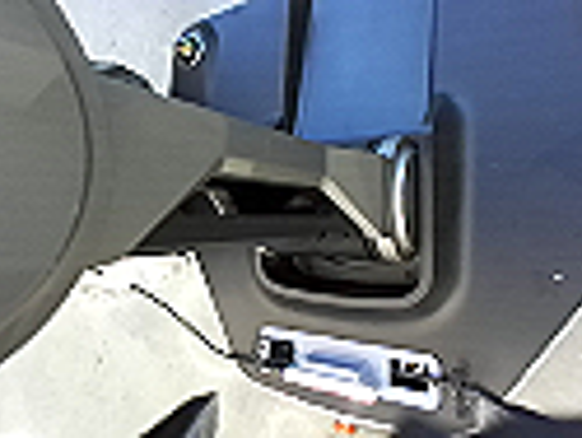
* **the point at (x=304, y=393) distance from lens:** 49.5 cm
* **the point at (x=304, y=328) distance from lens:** 53.7 cm
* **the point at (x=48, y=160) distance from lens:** 13.3 cm
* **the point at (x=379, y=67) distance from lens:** 52.2 cm
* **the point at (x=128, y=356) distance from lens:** 126.3 cm
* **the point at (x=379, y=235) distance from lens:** 38.2 cm
